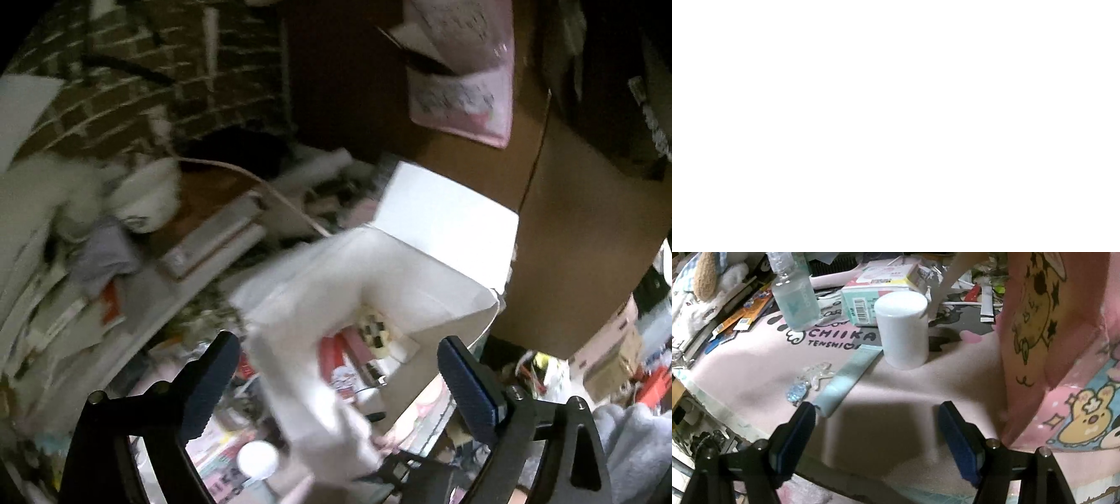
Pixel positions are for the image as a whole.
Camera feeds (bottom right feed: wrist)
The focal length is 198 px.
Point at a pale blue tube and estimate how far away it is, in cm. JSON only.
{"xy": [845, 380], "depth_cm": 15.4}
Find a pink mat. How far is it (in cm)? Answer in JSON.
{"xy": [910, 391], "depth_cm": 14.4}
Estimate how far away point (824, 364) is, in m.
0.18
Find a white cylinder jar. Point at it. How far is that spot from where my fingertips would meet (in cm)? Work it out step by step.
Where the fingertips would meet: pixel (879, 405), depth: about 12.9 cm
White cylinder jar: pixel (901, 329), depth: about 13.5 cm
Forward = object depth - fingertip depth = 13.5 - 12.9 = 0.6 cm
Right of the fingertips: about 1.6 cm
Down from the fingertips: about -5.1 cm
Straight-line distance = sqrt(forward^2 + right^2 + down^2) = sqrt(0.6^2 + 1.6^2 + (-5.1)^2) = 5.4 cm
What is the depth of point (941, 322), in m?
0.20
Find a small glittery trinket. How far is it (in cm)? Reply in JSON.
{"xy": [810, 380], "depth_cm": 16.6}
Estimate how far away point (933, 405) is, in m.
0.13
